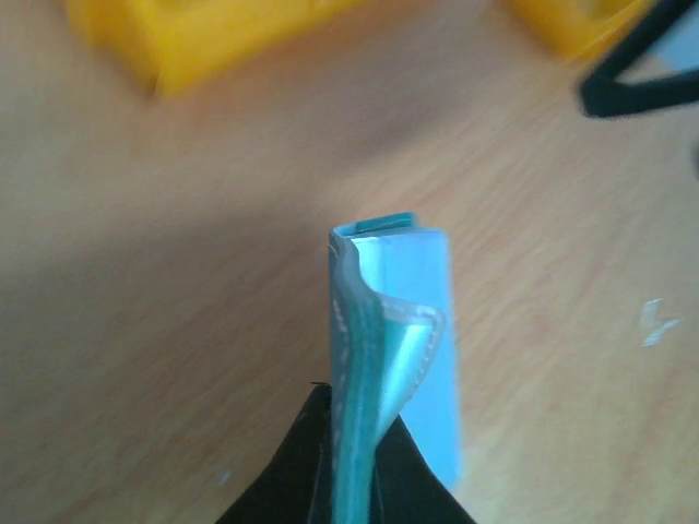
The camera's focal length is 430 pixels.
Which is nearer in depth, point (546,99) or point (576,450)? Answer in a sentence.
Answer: Point (576,450) is nearer the lens.
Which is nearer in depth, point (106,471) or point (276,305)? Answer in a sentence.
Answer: Point (106,471) is nearer the lens.
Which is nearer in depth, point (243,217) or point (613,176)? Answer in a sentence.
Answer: Point (243,217) is nearer the lens.
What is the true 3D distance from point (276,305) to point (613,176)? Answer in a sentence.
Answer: My estimate is 31.3 cm.
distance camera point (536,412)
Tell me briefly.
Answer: Approximately 22.5 cm.
